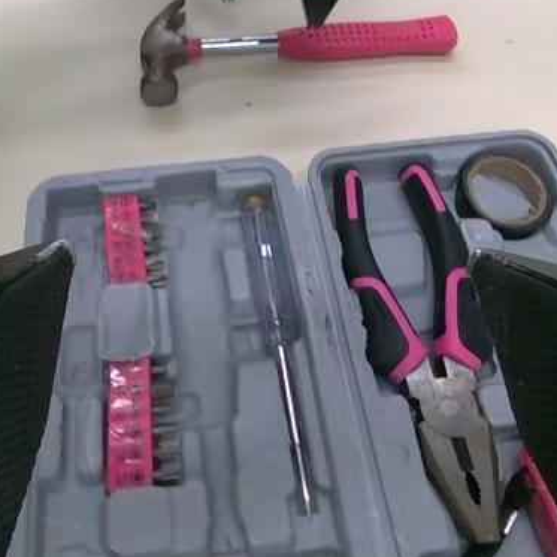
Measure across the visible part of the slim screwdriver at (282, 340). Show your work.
Real size ≈ 12.4 cm
Edge pixels: (256, 198), (314, 509)
Apparent size = √((314 − 256)² + (509 − 198)²) = 316 px
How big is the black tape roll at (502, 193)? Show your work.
Real size ≈ 4.2 cm
Edge pixels: (460, 172), (550, 217)
Apparent size = √((550 − 460)² + (217 − 172)²) = 101 px
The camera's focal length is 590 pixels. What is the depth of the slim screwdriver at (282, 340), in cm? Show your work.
Distance from the camera = focal length × real size / apparent size = 590 × 12.4 / 316 = 23.2 cm
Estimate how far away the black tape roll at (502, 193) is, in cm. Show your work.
Distance from the camera = focal length × real size / apparent size = 590 × 4.2 / 101 = 24.5 cm
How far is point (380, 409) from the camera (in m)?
0.206
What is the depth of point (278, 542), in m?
0.186
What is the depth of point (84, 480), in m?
0.198
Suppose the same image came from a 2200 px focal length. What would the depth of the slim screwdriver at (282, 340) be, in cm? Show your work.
Distance from the camera = focal length × real size / apparent size = 2200 × 12.4 / 316 = 86.3 cm
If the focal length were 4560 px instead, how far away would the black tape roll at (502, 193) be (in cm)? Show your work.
Distance from the camera = focal length × real size / apparent size = 4560 × 4.2 / 101 = 189.6 cm
